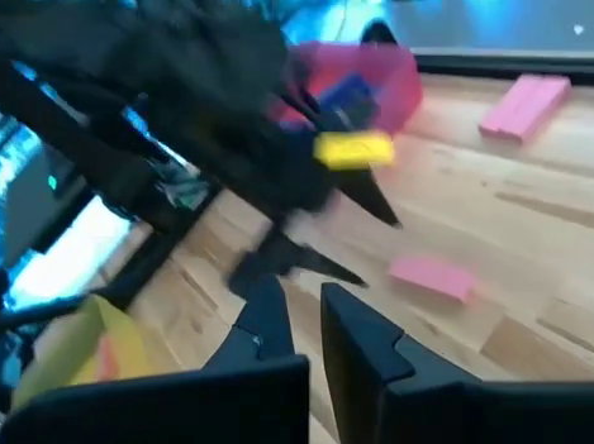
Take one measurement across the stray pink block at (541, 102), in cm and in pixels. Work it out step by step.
Physical size ≈ 7.7 cm
Opposite edges: (512, 136), (564, 77)
Size in pixels = √((564 − 512)² + (136 − 77)²) = 79 px
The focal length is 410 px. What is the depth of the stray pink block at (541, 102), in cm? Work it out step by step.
Distance = focal length × physical size ÷ size in pixels = 410 × 7.7 ÷ 79 = 40.0 cm
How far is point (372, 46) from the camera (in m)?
0.520
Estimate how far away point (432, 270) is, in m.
0.387
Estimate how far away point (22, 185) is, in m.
1.200
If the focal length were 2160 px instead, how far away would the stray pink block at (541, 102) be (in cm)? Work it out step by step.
Distance = focal length × physical size ÷ size in pixels = 2160 × 7.7 ÷ 79 = 210.5 cm
